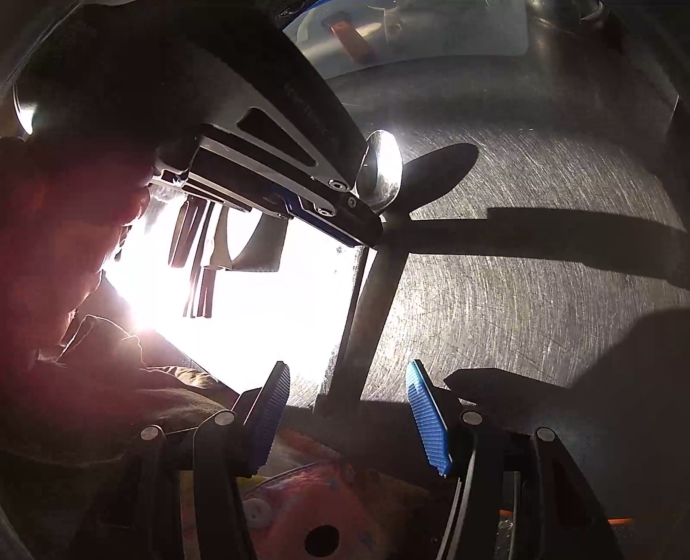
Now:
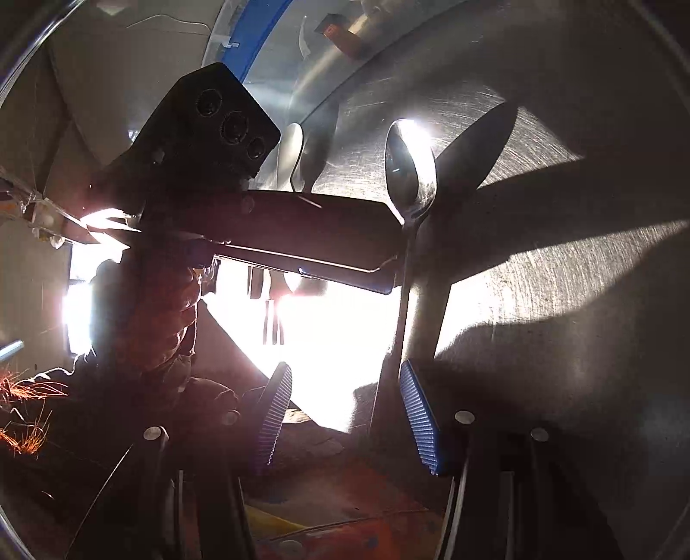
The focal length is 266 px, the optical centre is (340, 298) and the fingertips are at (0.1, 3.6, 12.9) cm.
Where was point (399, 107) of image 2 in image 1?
[379, 116]
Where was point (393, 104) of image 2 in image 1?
[374, 112]
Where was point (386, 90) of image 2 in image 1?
[375, 99]
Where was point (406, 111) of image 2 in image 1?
[385, 121]
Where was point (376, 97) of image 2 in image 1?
[363, 101]
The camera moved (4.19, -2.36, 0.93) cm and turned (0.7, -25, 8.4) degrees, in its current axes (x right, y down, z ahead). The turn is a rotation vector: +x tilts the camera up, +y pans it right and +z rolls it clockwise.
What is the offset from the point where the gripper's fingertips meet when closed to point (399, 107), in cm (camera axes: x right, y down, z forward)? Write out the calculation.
Match in image 1: (379, 116)
Lens distortion: too large to triangulate
Depth ~ 13.8 cm
Right of the camera ~ 3.8 cm
Down from the camera ~ -12.5 cm
Offset = (right, down, depth) - fingertips = (3.8, -12.5, 13.8) - (0.1, 3.6, 12.9) = (3.7, -16.1, 0.9) cm
Would the fingertips close on that exact spot? no
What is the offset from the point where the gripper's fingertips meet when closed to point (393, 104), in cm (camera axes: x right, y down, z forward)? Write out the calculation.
Match in image 1: (374, 112)
Lens distortion: too large to triangulate
Depth ~ 14.2 cm
Right of the camera ~ 3.6 cm
Down from the camera ~ -13.1 cm
Offset = (right, down, depth) - fingertips = (3.6, -13.1, 14.2) - (0.1, 3.6, 12.9) = (3.5, -16.7, 1.3) cm
Would the fingertips close on that exact spot? no
